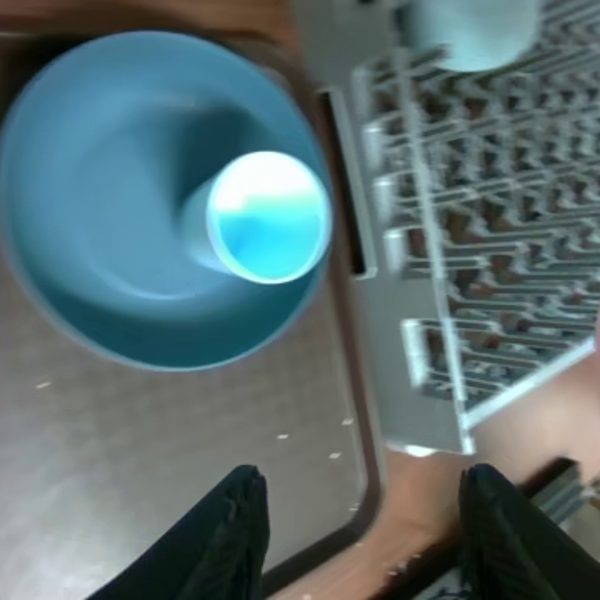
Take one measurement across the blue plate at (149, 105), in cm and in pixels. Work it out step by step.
Real size: about 19.8 cm
Opposite edges: (160, 32), (160, 369)
Apparent size = 369 - 32 = 337 px
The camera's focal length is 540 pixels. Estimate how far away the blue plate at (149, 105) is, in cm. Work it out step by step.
Distance from the camera = focal length * real size / apparent size = 540 * 19.8 / 337 = 31.7 cm
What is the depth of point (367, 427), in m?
0.468
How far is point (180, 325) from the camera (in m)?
0.364
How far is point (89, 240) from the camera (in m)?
0.336
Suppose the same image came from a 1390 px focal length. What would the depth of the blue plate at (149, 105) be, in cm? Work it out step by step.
Distance from the camera = focal length * real size / apparent size = 1390 * 19.8 / 337 = 81.7 cm
